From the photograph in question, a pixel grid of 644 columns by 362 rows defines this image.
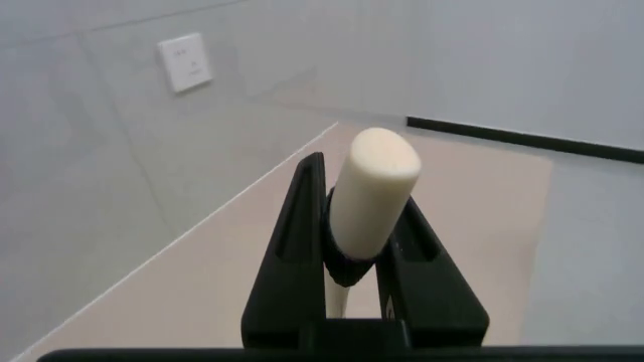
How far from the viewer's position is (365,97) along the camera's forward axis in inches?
47.12

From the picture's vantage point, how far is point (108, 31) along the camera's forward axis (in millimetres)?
470

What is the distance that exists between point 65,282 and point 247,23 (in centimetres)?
56.6

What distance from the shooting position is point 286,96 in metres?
0.825

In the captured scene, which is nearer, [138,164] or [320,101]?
[138,164]

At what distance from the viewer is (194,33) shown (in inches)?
22.87

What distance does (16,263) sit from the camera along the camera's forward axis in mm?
453

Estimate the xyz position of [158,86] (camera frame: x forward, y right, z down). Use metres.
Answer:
(0.552, -0.269, -0.170)

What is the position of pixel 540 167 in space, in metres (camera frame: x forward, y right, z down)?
(0.773, 0.535, -0.048)

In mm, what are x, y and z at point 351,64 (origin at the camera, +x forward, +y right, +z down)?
(1058, 110, -397)

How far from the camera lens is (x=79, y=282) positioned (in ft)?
1.731

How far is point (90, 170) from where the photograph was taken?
0.498 m

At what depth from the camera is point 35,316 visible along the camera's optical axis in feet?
1.598

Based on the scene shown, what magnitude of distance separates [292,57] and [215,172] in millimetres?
346

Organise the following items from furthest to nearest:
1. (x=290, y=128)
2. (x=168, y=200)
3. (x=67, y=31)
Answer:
(x=290, y=128) → (x=168, y=200) → (x=67, y=31)

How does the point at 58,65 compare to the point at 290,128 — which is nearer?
the point at 58,65

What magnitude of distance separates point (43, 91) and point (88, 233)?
0.220 metres

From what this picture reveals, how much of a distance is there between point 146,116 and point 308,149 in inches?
18.30

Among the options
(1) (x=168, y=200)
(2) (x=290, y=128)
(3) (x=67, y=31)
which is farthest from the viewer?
(2) (x=290, y=128)

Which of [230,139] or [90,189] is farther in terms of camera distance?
[230,139]

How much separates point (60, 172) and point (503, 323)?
25.91 inches

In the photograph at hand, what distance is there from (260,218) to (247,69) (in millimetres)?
319

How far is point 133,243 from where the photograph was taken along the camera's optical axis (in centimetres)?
58.7
